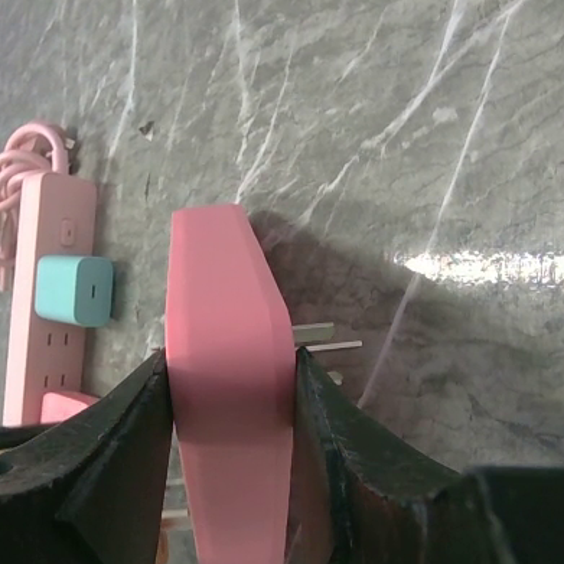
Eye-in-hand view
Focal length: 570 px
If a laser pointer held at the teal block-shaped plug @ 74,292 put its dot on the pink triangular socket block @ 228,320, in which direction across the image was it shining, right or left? right
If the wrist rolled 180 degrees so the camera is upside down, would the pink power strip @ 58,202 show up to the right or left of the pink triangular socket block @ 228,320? right
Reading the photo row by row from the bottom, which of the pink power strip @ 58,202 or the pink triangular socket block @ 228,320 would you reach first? the pink triangular socket block
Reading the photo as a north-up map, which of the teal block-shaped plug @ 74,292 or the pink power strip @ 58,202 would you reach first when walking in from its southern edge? the teal block-shaped plug
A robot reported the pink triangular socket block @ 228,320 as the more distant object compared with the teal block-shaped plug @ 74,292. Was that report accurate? no
